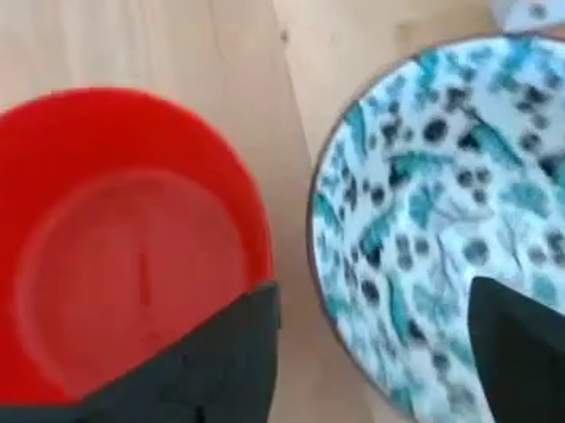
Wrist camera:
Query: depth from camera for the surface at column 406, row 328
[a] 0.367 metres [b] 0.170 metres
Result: b
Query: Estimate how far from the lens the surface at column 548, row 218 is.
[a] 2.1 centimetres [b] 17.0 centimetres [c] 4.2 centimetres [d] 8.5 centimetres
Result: b
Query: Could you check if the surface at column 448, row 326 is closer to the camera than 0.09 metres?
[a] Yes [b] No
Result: b
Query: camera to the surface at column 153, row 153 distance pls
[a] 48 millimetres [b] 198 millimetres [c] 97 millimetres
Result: b
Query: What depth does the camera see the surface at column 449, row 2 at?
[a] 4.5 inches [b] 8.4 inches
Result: b
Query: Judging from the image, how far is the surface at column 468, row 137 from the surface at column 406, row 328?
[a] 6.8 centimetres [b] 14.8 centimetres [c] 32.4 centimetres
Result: a
